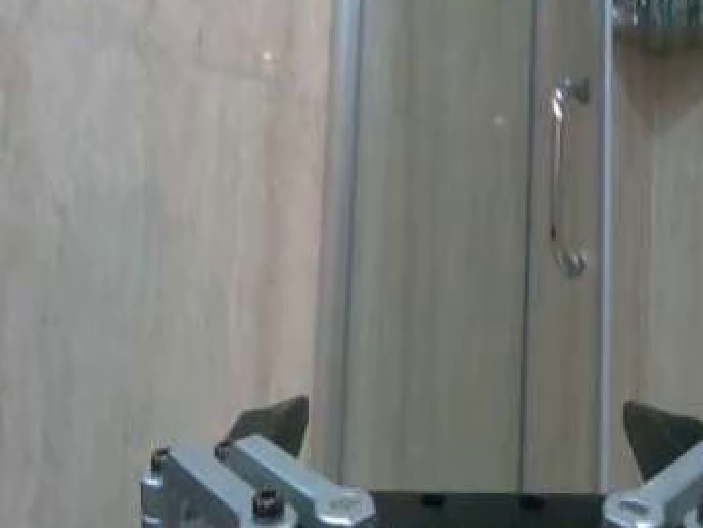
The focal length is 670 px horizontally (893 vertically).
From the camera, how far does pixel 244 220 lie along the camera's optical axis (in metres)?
0.950

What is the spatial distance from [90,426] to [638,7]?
3.916 feet

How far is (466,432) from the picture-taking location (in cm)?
77.4

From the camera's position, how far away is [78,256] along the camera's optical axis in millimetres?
848

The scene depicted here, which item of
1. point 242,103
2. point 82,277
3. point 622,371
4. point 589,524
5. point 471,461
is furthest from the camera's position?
point 622,371

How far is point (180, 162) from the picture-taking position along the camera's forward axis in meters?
0.907

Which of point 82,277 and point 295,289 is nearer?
point 82,277

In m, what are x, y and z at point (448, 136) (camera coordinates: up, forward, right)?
(0.121, 0.834, 0.123)

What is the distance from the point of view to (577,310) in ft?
2.194

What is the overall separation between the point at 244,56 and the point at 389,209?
259mm

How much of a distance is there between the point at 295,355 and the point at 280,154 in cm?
21.8

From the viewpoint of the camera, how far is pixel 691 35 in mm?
1361

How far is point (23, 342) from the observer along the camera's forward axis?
0.823 m

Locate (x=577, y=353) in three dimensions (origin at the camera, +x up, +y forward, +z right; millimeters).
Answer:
(-69, 667, 230)

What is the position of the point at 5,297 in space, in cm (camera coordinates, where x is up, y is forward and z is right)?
(-2.6, 81.2, -38.9)

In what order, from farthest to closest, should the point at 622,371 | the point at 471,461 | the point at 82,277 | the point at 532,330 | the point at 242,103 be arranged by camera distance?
the point at 622,371 → the point at 242,103 → the point at 82,277 → the point at 471,461 → the point at 532,330

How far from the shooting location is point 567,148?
0.666m

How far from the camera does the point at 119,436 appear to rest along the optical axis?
877 millimetres

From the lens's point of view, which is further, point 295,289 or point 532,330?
point 295,289

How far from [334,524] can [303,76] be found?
88.7 centimetres

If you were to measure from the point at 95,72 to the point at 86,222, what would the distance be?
138 millimetres

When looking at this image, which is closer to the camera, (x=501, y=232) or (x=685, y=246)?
(x=501, y=232)

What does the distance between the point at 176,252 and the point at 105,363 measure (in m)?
0.131
